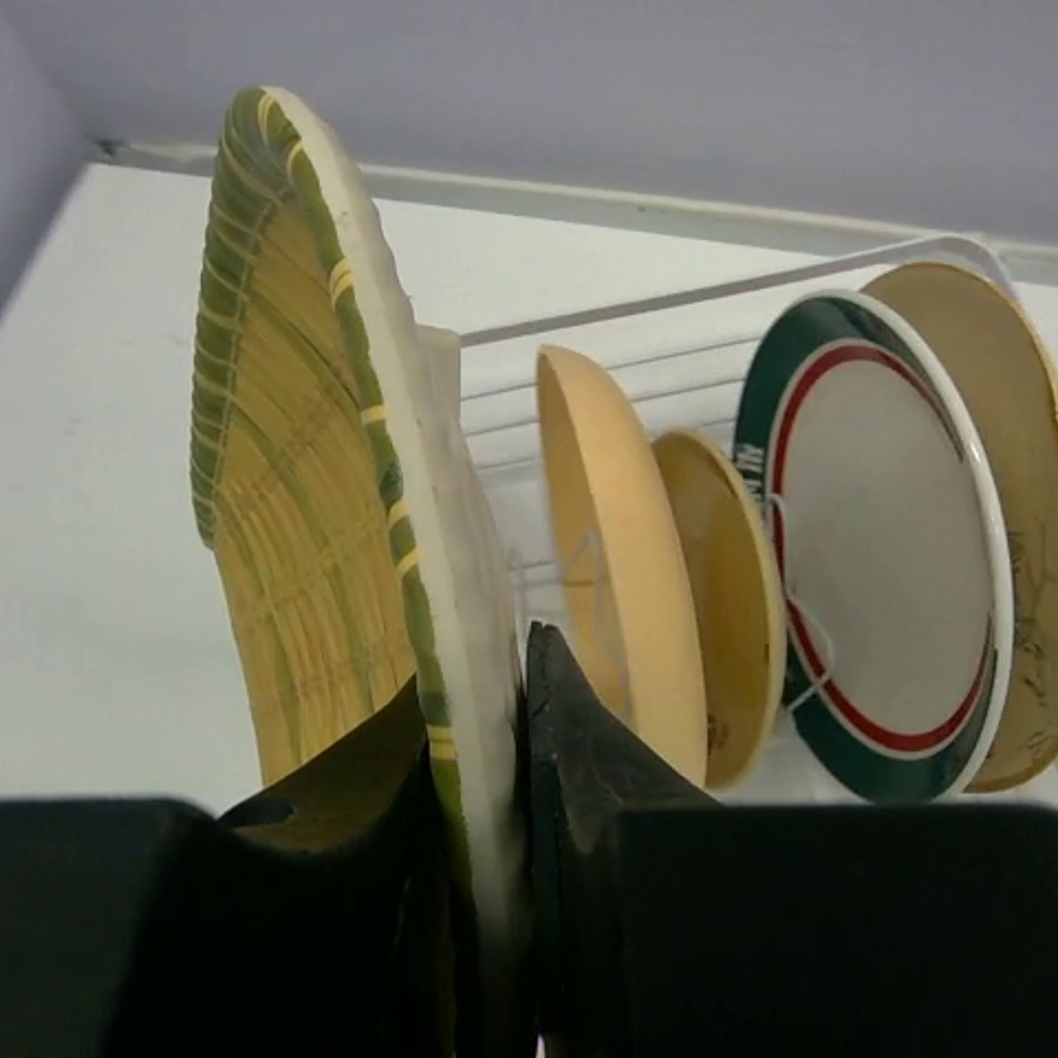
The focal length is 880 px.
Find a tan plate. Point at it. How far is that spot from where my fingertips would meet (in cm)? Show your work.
Where the fingertips would meet: at (504, 648), depth ≈ 14.9 cm
Tan plate: at (999, 364), depth ≈ 26.3 cm
Forward = object depth − fingertip depth = 26.3 − 14.9 = 11.4 cm
Right of the fingertips ≈ 14.6 cm
Down from the fingertips ≈ -7.1 cm
Total distance = √(forward² + right² + down²) = √(11.4² + 14.6² + (-7.1)²) = 19.8 cm
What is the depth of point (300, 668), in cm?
23.4
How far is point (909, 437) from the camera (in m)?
0.297
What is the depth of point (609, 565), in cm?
24.8
